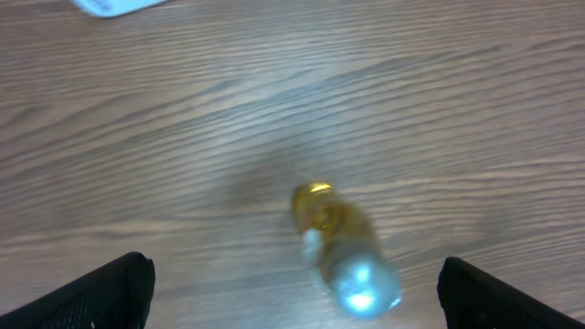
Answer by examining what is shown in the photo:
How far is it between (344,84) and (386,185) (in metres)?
0.107

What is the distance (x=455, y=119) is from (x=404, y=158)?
0.065m

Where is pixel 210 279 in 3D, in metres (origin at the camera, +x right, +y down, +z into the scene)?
(-0.082, 0.112, 0.292)

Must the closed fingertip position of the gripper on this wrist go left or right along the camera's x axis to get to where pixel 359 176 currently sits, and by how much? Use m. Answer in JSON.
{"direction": "right", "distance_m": 0.066}

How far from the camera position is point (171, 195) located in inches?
11.22

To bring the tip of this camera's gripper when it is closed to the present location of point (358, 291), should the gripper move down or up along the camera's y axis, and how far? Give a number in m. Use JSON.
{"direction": "down", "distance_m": 0.022}

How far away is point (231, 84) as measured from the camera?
282 mm

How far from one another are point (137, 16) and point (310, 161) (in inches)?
8.29

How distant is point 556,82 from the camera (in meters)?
0.299

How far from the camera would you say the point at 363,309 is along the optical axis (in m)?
0.131

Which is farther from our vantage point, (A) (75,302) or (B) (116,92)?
(B) (116,92)

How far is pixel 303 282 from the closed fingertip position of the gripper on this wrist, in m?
0.219

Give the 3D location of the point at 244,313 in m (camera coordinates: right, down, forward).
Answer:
(-0.049, 0.149, 0.296)

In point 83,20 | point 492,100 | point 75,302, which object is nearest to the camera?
point 75,302

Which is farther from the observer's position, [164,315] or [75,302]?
[164,315]

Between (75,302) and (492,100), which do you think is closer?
(75,302)

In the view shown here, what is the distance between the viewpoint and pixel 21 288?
0.282 m

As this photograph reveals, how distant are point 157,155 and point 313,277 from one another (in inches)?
7.59

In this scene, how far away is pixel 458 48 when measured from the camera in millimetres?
291

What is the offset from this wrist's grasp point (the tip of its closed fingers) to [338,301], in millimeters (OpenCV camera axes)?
(21, 28, 39)

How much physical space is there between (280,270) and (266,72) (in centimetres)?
19.3

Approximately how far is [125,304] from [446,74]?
0.316 m

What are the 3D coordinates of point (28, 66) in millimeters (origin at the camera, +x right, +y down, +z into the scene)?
(-244, -91, 271)

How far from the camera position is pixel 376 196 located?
0.296m

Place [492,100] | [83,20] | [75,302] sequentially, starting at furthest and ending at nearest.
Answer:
[492,100]
[83,20]
[75,302]

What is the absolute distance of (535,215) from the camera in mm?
306

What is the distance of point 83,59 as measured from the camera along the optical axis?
27.3 cm
